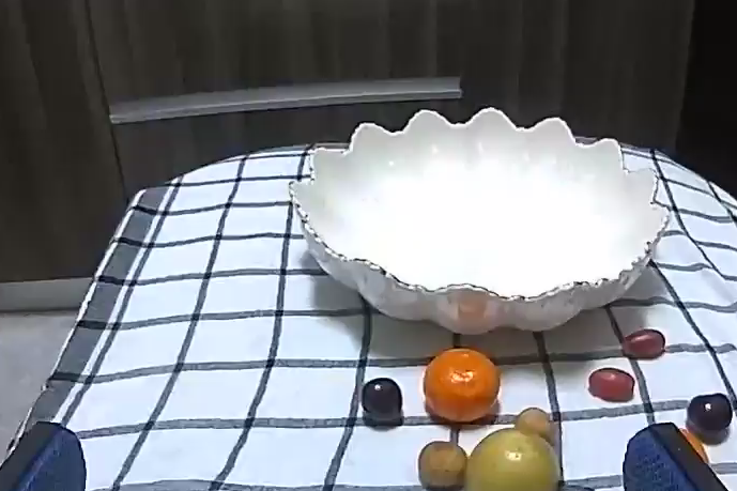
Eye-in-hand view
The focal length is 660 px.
Q: With the gripper opened to 0.054 m, will the orange at pixel <459, 384> fit between the fingers?
A) Yes B) No
A: A
